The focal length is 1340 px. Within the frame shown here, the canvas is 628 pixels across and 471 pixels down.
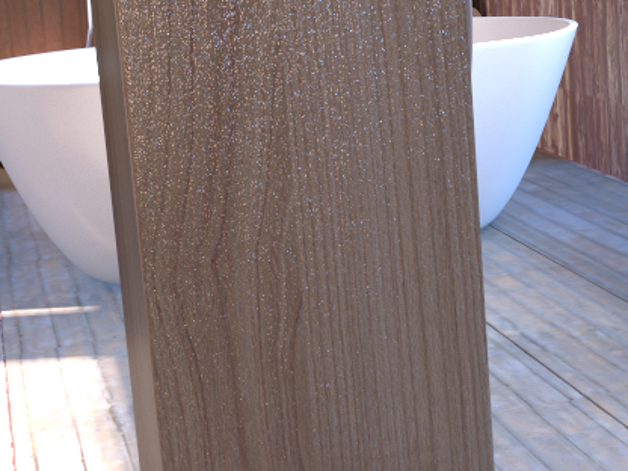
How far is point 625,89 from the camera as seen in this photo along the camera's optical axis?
4.87m

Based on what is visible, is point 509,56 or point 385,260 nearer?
point 385,260

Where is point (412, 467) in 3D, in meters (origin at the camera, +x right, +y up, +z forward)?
(0.08, -0.18, 1.06)

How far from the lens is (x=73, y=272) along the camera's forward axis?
14.3ft

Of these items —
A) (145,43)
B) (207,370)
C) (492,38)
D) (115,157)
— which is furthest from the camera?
(492,38)

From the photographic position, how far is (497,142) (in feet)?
13.5

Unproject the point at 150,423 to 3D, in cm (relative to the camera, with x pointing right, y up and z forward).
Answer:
(-12, -14, 108)

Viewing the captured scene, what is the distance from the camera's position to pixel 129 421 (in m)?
3.04

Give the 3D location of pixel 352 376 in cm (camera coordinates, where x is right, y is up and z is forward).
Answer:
(3, -11, 103)

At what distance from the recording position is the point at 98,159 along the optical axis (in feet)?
12.4

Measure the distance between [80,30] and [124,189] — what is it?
6575 mm

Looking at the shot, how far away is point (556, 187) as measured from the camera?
4.96 metres

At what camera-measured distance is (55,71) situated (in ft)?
15.3

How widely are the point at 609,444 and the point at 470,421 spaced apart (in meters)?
1.66

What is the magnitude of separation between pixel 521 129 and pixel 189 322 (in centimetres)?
328

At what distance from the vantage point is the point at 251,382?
3.33 feet

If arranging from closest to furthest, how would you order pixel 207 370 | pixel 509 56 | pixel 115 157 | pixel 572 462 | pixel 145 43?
pixel 145 43 → pixel 207 370 → pixel 115 157 → pixel 572 462 → pixel 509 56

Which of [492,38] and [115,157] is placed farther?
[492,38]

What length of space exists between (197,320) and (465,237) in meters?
0.21

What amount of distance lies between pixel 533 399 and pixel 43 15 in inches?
201

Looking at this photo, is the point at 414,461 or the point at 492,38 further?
the point at 492,38

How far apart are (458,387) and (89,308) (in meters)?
2.98

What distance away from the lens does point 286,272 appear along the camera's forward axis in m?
1.00
